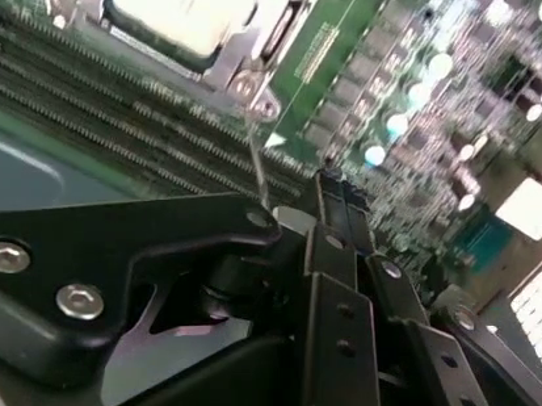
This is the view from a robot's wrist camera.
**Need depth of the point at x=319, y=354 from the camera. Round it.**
8 cm

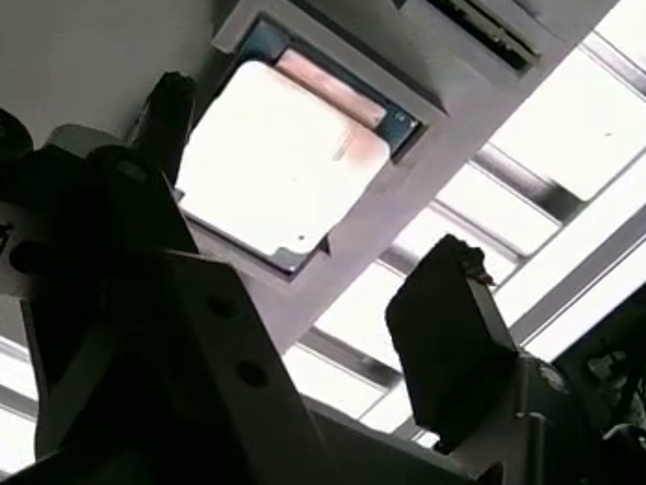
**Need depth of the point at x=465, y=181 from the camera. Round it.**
21 cm

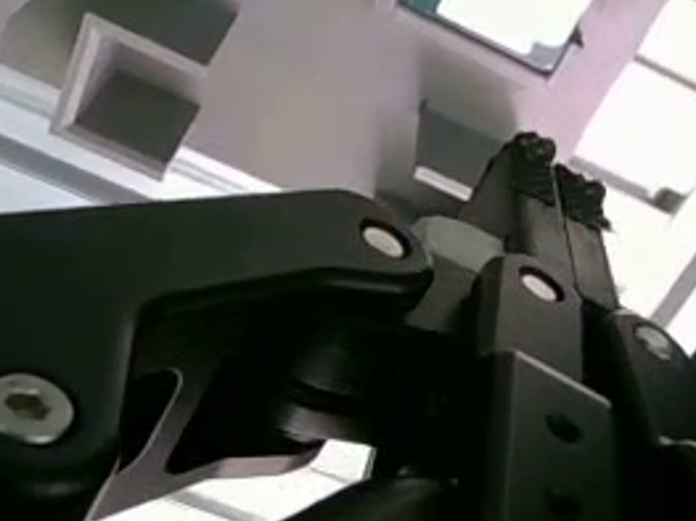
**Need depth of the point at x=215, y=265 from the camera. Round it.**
10 cm

